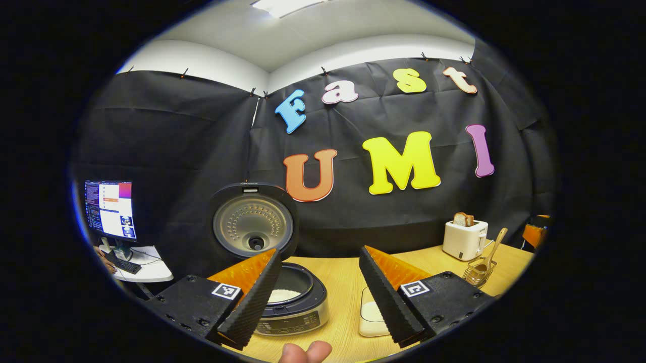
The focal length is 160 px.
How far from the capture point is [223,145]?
0.809 metres

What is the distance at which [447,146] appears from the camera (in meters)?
0.523

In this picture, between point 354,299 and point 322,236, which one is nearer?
point 354,299

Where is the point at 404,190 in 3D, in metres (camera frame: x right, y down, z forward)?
(0.344, 0.034, 0.605)

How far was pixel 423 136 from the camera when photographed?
0.570 meters

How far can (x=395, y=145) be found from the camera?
24.58 inches

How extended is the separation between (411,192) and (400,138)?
0.268 meters

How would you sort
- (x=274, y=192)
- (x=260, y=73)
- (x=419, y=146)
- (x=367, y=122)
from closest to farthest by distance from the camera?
(x=274, y=192) → (x=419, y=146) → (x=367, y=122) → (x=260, y=73)

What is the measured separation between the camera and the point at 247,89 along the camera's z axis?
0.937 meters

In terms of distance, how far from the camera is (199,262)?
0.591 metres

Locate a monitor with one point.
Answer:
[110, 209]

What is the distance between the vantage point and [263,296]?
79 mm

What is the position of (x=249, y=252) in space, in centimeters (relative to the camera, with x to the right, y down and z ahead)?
(-17.8, 19.5, 33.5)

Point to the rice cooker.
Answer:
(295, 307)

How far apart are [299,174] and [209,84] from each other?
96.8 cm

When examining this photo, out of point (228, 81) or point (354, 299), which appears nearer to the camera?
point (354, 299)

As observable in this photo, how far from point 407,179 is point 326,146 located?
1.396ft

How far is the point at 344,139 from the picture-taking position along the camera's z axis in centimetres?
74.1

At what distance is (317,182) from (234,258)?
544 millimetres

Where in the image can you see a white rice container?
(371, 315)
